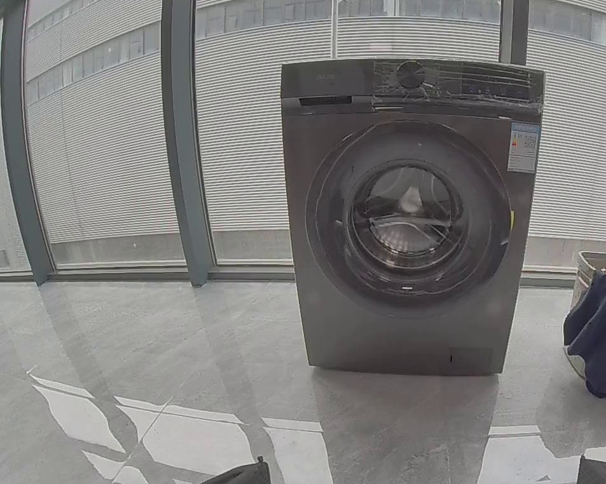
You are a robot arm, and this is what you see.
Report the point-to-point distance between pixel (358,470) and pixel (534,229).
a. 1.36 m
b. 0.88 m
a

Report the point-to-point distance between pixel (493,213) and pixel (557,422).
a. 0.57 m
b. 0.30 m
a

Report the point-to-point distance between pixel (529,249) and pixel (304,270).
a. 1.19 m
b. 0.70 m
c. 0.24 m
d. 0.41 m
a

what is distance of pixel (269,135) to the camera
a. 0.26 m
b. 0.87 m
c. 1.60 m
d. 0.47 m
c

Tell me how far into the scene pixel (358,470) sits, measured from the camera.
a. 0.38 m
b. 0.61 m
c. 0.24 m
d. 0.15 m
b

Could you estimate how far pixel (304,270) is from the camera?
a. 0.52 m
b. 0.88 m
b

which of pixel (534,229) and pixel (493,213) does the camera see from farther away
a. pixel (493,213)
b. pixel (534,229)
b

